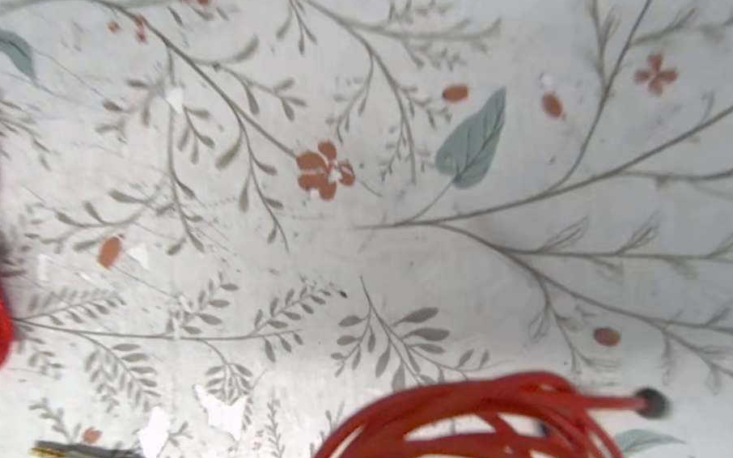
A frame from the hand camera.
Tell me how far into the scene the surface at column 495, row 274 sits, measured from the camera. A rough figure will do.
about 7 inches

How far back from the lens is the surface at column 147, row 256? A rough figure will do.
about 7 inches

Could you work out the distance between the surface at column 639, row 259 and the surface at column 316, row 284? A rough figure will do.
about 4 inches

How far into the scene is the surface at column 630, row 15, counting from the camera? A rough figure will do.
about 7 inches

